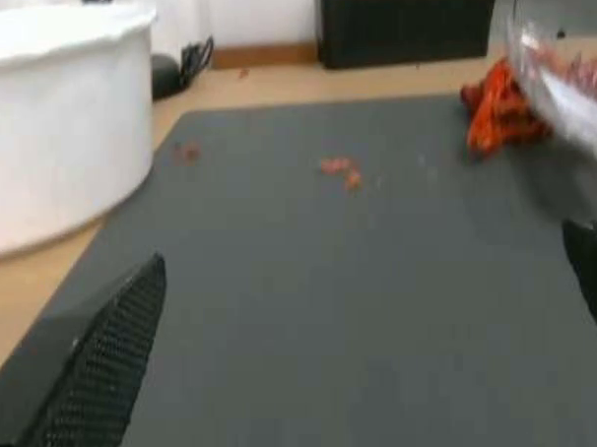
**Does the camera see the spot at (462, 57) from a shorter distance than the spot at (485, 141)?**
no

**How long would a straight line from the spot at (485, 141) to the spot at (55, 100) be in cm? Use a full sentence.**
The 3D distance between the spot at (485, 141) and the spot at (55, 100) comes to 29.0 centimeters.

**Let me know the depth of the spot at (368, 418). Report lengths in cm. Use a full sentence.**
Along the camera's viewing axis, the spot at (368, 418) is 17.9 centimeters out.

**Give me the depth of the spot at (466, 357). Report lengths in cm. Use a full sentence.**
The camera sees the spot at (466, 357) at a depth of 19.8 centimeters.

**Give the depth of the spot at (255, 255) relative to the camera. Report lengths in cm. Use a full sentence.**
Measured from the camera, the spot at (255, 255) is 27.8 centimeters away.

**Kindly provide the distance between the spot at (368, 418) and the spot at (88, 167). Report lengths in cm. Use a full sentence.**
A string stretched from the spot at (368, 418) to the spot at (88, 167) would measure 23.7 centimeters.

